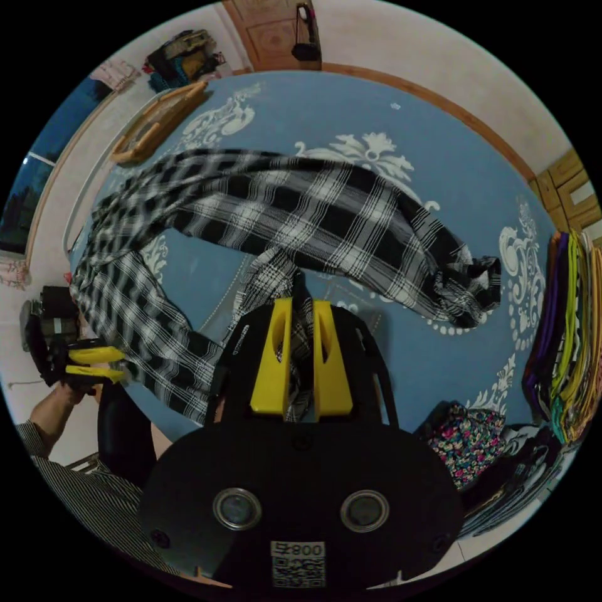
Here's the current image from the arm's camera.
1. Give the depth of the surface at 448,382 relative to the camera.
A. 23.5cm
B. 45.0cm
A
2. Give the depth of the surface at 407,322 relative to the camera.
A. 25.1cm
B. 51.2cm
A
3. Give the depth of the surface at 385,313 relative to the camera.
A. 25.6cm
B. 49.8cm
A
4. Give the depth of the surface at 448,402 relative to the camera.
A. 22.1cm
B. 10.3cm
A
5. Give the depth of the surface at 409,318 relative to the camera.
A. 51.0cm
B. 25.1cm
B
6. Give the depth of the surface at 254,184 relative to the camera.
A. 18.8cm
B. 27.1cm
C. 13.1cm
B
